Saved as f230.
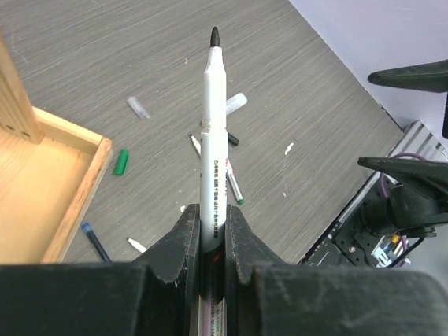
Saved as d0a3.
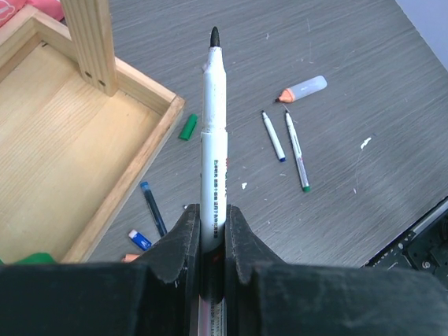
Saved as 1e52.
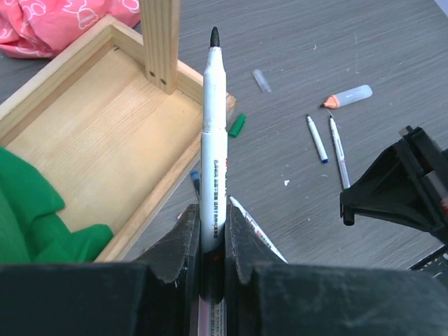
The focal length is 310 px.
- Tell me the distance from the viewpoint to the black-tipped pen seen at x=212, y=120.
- roughly 110 millimeters
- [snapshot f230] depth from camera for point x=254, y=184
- roughly 529 millimeters
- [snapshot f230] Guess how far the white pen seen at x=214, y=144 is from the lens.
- roughly 111 millimeters
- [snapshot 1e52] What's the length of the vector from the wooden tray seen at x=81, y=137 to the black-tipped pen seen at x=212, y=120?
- roughly 378 millimeters
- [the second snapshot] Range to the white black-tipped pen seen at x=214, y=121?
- roughly 110 millimeters
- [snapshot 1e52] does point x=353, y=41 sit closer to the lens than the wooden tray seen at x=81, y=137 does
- nope
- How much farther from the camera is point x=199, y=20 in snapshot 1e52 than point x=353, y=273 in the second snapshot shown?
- 513 millimeters
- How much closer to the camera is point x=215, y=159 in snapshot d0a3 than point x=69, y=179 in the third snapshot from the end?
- 309 millimeters
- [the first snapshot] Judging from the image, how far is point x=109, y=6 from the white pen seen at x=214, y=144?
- roughly 553 millimeters
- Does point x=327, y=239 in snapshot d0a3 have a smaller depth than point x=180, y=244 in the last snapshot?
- nope
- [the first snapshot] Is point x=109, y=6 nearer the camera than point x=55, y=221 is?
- nope
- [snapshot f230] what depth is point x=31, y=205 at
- roughly 393 millimeters
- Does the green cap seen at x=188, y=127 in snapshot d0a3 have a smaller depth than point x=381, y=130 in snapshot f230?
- yep
